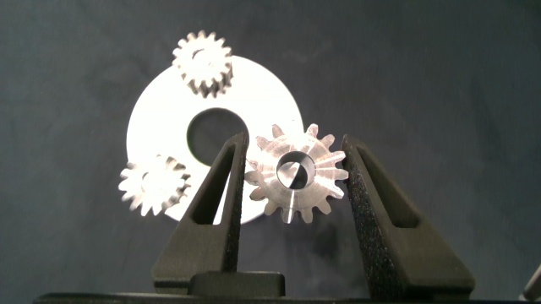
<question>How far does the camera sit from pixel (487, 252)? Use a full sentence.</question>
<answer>Seen from the camera, pixel (487, 252) lies at a depth of 241 millimeters.</answer>
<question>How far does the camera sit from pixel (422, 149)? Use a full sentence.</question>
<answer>Seen from the camera, pixel (422, 149) lies at a depth of 245 millimeters.</answer>
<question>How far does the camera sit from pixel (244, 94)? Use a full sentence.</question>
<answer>Seen from the camera, pixel (244, 94) lies at a depth of 227 millimeters.</answer>
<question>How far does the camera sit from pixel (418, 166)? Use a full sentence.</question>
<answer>Seen from the camera, pixel (418, 166) lies at a depth of 242 millimeters.</answer>
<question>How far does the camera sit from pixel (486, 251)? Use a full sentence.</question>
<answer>Seen from the camera, pixel (486, 251) lies at a depth of 241 millimeters.</answer>
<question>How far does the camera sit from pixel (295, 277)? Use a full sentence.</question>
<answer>Seen from the camera, pixel (295, 277) lies at a depth of 220 millimeters.</answer>
